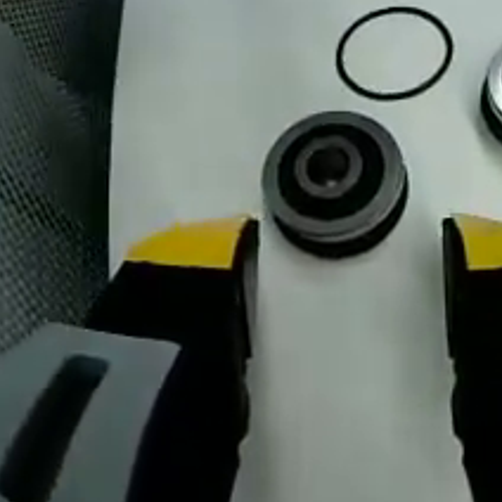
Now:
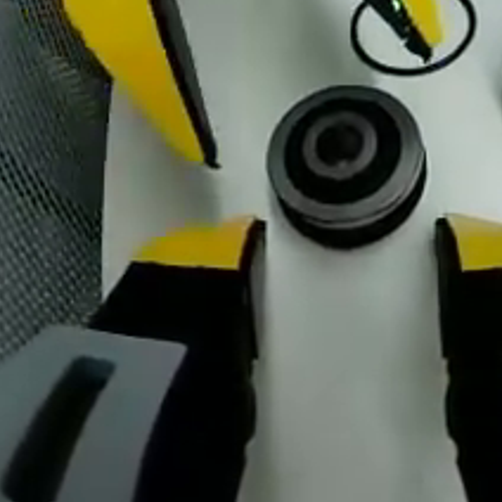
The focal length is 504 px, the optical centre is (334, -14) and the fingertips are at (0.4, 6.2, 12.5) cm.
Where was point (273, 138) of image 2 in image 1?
[267, 160]
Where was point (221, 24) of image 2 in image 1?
[212, 51]
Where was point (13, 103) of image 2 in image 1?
[19, 130]
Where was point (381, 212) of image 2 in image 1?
[367, 225]
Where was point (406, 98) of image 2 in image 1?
[388, 121]
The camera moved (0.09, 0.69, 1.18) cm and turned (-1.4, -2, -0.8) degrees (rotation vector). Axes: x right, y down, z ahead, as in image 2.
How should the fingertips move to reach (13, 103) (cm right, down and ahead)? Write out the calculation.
Same point in image 1: (19, 130)
Lens distortion: too large to triangulate
Estimated depth ≈ 17.4 cm
Right of the camera ≈ -13.3 cm
Down from the camera ≈ 4.8 cm
Offset = (right, down, depth) − fingertips = (-13.3, 4.8, 17.4) − (0.4, 6.2, 12.5) = (-13.7, -1.4, 4.9) cm
Between the fingers? no
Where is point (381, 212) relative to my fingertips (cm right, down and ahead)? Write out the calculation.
Same point in image 1: (367, 225)
Lens distortion: too large to triangulate
Estimated depth ≈ 11.5 cm
Right of the camera ≈ 1.2 cm
Down from the camera ≈ 5.6 cm
Offset = (right, down, depth) − fingertips = (1.2, 5.6, 11.5) − (0.4, 6.2, 12.5) = (0.8, -0.6, -1.0) cm
Between the fingers? yes
